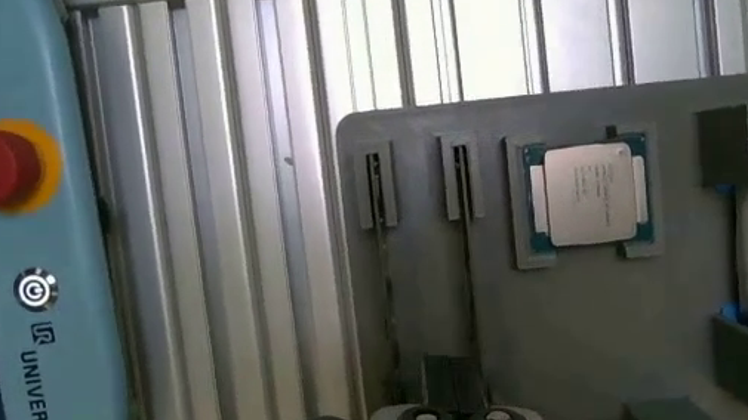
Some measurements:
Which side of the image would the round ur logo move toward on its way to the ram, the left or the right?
Right

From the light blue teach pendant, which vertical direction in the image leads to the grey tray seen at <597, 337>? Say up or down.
Down

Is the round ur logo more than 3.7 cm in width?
No

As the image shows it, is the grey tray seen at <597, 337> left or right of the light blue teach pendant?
Right

